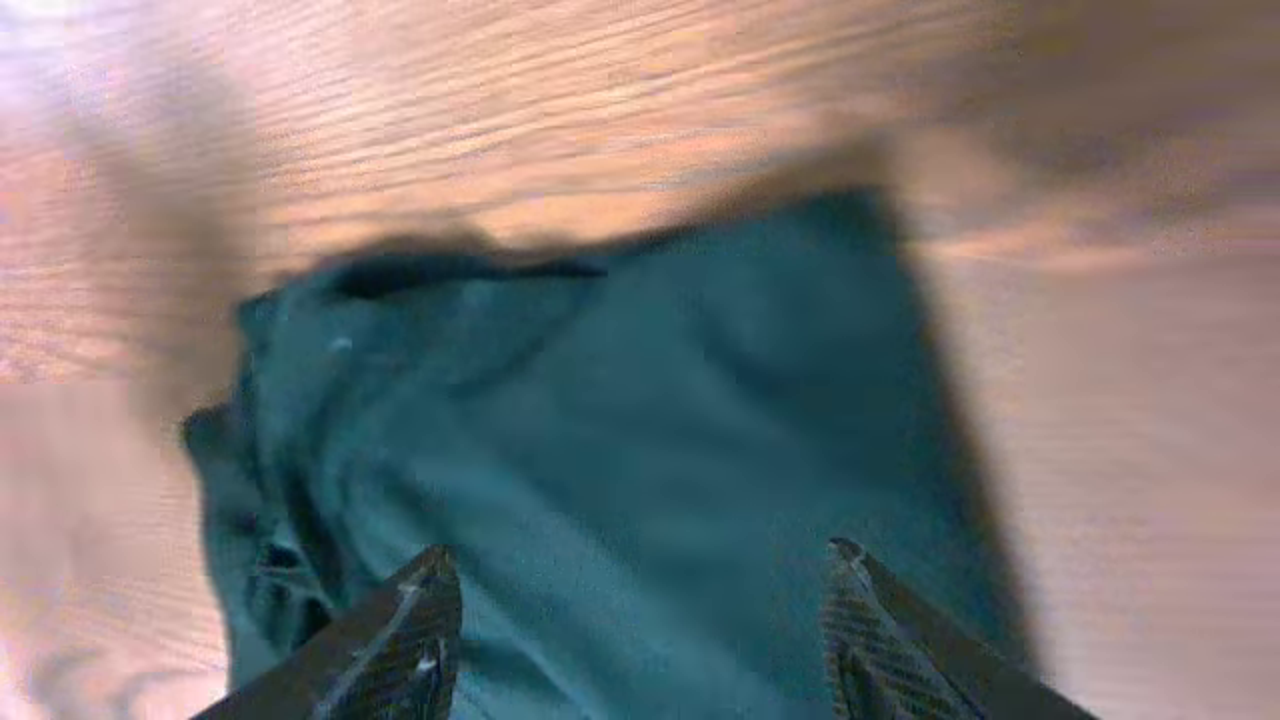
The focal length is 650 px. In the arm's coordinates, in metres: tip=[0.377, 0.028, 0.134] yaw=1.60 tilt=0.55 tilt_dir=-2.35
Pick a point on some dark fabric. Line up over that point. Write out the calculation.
Dark fabric: pixel (625, 419)
Going straight down, the gripper lands at: (797, 444)
Gap right in the image ≈ -0.065 m
Gap up in the image ≈ 0.006 m
Image right, in the arm's axes = (cos(yaw), sin(yaw)) = (cos(1.60), sin(1.60)) = (-0.029, 1.000)
Image up, in the arm's axes = (-sin(yaw), cos(yaw)) = (-1.000, -0.029)
Move = gap right × image right + gap up × image up = -0.065 × (-0.029, 1.000) + 0.006 × (-1.000, -0.029) = (-0.004, -0.065) m
New position = tip + move = (0.377, 0.028) + (-0.004, -0.065) = (0.373, -0.037) m
Distance to move = √((-0.004)² + (-0.065)²) = 0.065 m
Lined up to begin with (within 0.02 m)? 0.065 ≥ 0.02, so no
